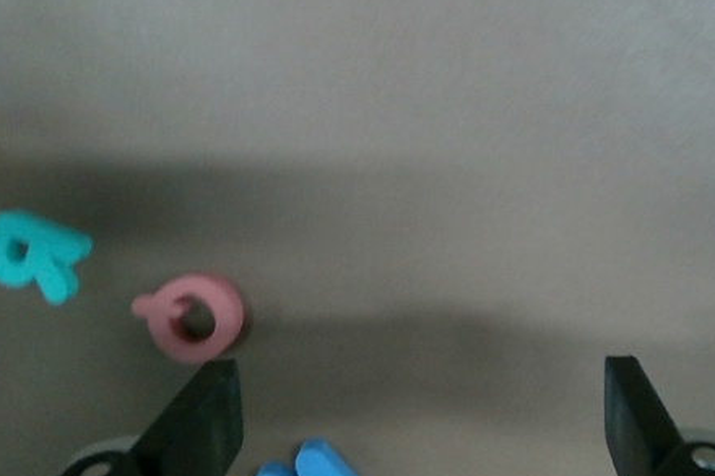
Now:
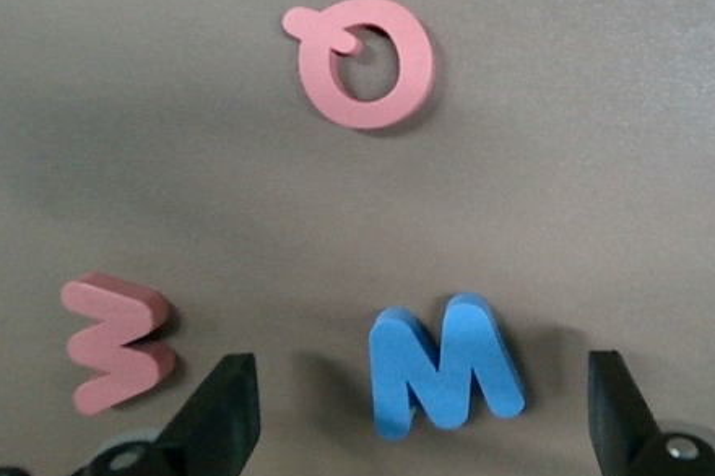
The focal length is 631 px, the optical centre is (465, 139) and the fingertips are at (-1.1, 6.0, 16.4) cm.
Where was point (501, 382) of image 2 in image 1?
out of view
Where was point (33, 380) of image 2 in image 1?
out of view
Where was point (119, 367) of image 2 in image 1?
out of view
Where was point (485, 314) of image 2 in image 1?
[322, 453]
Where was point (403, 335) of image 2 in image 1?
out of view
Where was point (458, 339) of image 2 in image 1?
[309, 474]
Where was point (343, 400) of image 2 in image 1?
out of view
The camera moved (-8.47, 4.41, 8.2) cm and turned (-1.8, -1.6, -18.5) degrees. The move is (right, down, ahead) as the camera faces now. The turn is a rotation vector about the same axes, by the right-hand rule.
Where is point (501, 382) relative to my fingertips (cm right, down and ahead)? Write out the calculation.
Same point in image 1: out of view, so can't triangulate
Estimated depth ≈ 15.3 cm
Right of the camera = (x − centre x) × depth / focal length = (501 − 465) × 15.3 / 631 = 0.9 cm
Down from the camera = (y − centre y) × depth / focal length = (382 − 139) × 15.3 / 631 = 5.9 cm
From the fingertips = (right, down, depth) − fingertips = (0.9, 5.9, 15.3) − (-1.1, 6.0, 16.4) = (2.0, -0.1, -1.1) cm
If I closed now, would that point be between the fingertips? yes
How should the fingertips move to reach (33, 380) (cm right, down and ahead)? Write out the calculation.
Same point in image 1: out of view, so can't triangulate
Estimated depth ≈ 16.8 cm
Right of the camera ≈ -11.7 cm
Down from the camera ≈ 6.5 cm
From the fingertips = (right, down, depth) − fingertips = (-11.7, 6.5, 16.8) − (-1.1, 6.0, 16.4) = (-10.6, 0.5, 0.4) cm
If I closed now, would that point be between the fingertips? no
